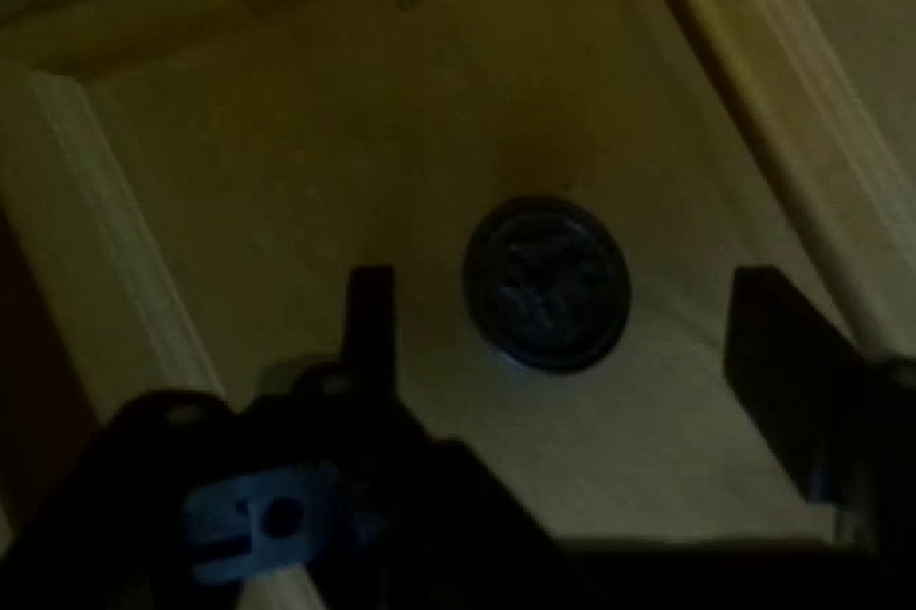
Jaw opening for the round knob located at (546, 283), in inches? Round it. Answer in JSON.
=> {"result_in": 1}
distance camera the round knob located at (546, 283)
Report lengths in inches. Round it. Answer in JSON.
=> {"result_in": 6}
